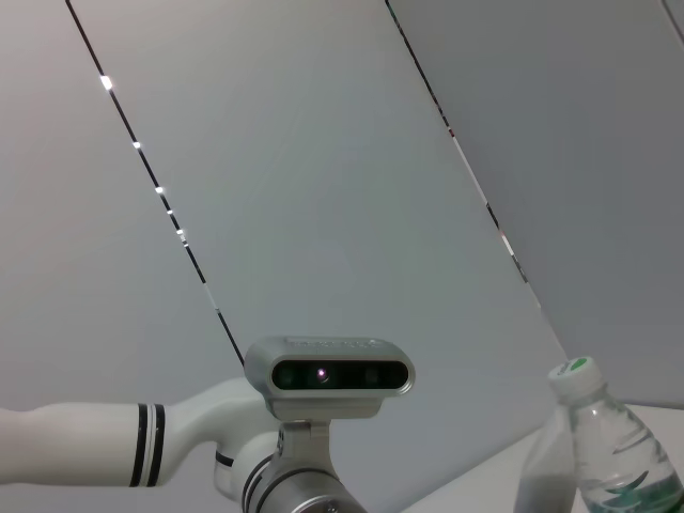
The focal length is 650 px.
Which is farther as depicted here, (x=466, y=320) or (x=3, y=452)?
(x=466, y=320)

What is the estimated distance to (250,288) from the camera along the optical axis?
835mm

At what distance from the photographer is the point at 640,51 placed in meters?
0.579

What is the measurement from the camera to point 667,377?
737 millimetres

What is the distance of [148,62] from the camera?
830mm

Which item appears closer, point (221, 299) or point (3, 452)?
point (3, 452)

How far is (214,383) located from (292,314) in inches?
5.09

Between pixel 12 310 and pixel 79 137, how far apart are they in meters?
0.224

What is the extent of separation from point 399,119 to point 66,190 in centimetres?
44.0

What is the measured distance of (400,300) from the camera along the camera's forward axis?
2.856 ft

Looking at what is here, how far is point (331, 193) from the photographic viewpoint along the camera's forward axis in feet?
2.842

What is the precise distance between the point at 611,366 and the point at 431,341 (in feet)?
0.745

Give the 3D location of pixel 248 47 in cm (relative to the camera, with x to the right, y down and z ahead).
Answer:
(-13.3, -27.9, 86.0)

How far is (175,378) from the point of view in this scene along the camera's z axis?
0.805 meters

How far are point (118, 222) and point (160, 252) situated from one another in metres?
0.063

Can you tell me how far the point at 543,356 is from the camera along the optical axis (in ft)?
2.953

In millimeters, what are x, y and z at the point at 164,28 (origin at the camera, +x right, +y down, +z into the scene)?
(-238, -296, 838)

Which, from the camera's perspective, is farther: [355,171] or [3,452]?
[355,171]

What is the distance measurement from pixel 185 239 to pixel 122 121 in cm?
16.7

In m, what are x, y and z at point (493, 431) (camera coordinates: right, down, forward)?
(0.194, 0.233, 0.877)

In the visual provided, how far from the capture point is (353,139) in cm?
87.9
